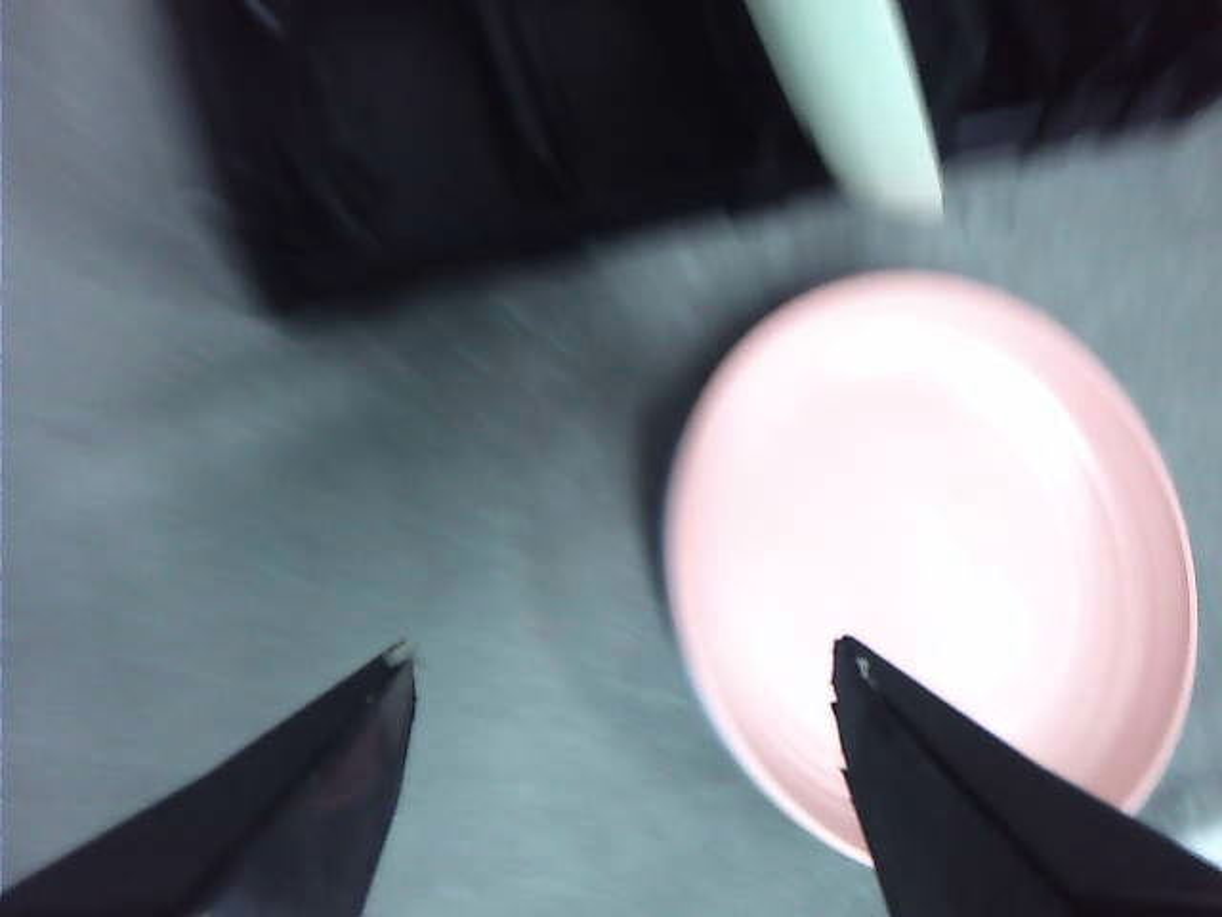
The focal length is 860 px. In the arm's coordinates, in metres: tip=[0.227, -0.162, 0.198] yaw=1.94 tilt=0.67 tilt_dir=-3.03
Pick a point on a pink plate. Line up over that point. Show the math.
Pink plate: pixel (936, 545)
Spot straight below the gripper: (525, 694)
Gap right in the picture ≈ 0.151 m
Gap up in the picture ≈ 0.055 m
Picture right, in the arm's axes = (cos(yaw), sin(yaw)) = (cos(1.94), sin(1.94)) = (-0.361, 0.933)
Picture up, in the arm's axes = (-sin(yaw), cos(yaw)) = (-0.933, -0.361)
Move = gap right × picture right + gap up × picture up = 0.151 × (-0.361, 0.933) + 0.055 × (-0.933, -0.361) = (-0.106, 0.121) m
Goal = tip + move = (0.227, -0.162) + (-0.106, 0.121) = (0.121, -0.041) m
Distance to move = √((-0.106)² + 0.121²) = 0.161 m
Lined up to begin with (within 0.02 m)? 0.161 ≥ 0.02, so no
